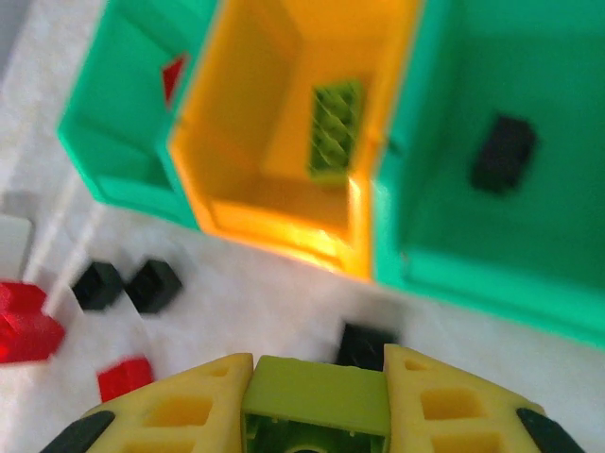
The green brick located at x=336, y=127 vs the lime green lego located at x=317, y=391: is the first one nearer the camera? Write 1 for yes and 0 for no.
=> 0
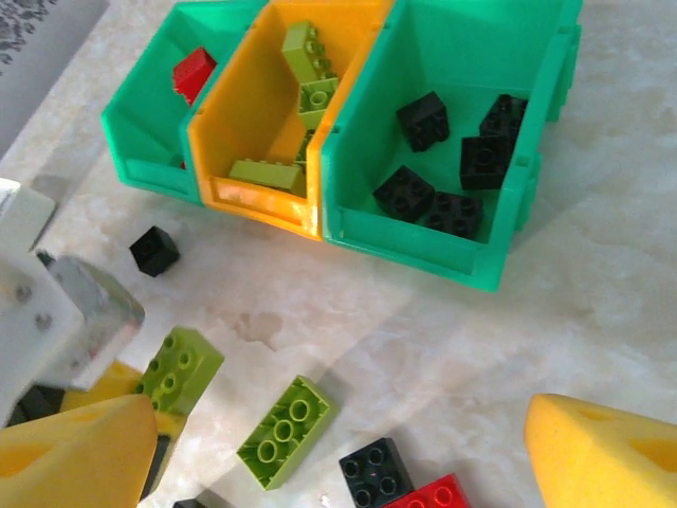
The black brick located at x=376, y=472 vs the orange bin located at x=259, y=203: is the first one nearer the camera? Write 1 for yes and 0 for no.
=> 1
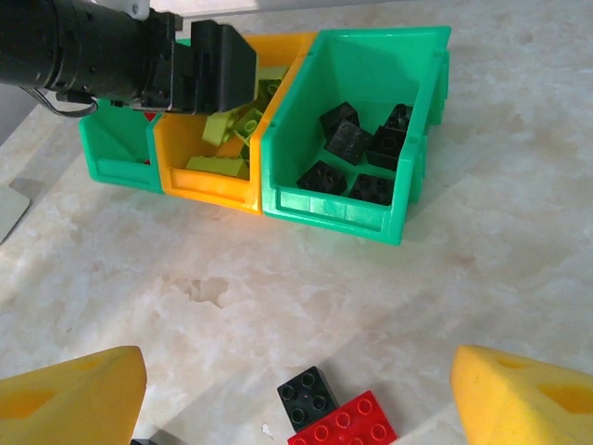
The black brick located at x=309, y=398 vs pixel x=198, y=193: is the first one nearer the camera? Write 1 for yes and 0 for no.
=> 1
